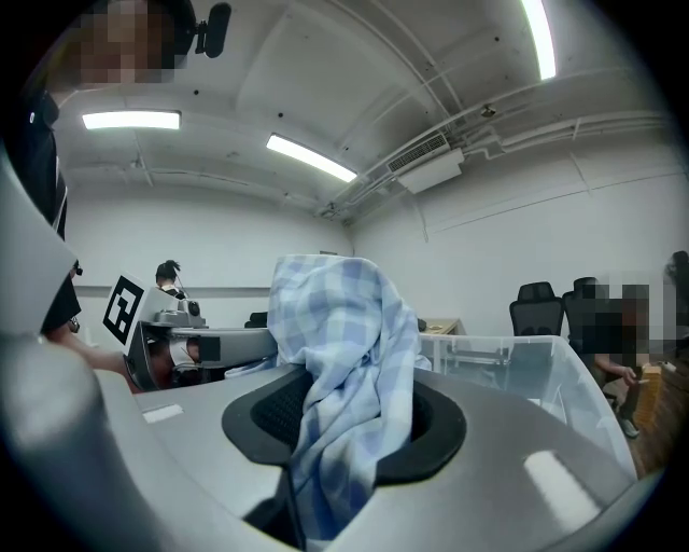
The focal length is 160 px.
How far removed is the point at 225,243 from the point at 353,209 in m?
2.606

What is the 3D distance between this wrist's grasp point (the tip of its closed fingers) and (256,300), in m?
2.712

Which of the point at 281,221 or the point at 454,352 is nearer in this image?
the point at 454,352

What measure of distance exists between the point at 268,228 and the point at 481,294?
3491mm

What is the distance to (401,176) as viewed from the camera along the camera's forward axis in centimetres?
206.2

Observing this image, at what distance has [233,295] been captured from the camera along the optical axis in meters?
2.181

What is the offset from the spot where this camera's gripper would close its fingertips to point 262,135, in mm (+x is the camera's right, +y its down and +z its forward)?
(-992, -1791, 1353)

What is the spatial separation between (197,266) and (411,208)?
359.6 centimetres

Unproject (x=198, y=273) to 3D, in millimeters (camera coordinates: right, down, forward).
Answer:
(-2096, -77, 1868)

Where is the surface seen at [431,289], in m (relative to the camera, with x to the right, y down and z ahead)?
(1.393, 0.175, 2.426)

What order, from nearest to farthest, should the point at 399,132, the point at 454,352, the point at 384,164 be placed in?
the point at 454,352, the point at 399,132, the point at 384,164

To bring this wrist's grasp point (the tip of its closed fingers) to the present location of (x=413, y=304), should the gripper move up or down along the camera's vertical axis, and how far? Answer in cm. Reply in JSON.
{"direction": "down", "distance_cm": 39.4}

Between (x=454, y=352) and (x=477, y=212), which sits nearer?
(x=454, y=352)

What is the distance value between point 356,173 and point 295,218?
1.540 meters

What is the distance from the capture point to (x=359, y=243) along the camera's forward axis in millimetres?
3631

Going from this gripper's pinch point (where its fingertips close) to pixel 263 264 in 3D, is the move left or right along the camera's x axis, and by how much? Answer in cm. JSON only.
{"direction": "left", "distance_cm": 134.0}

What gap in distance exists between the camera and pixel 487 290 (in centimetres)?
178.9

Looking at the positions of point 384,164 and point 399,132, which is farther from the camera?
point 384,164

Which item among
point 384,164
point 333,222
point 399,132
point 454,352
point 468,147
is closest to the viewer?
point 454,352

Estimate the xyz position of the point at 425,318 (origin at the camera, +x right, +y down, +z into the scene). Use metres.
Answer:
(1.334, 0.657, 2.464)

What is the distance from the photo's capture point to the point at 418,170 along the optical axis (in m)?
1.881

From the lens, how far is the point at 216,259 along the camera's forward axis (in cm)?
205.7

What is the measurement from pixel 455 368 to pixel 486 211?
2.479 metres

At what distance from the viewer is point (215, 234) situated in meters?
2.065

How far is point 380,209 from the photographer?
10.458 ft

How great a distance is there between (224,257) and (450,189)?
3.686 meters

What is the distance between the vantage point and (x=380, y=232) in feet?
10.498
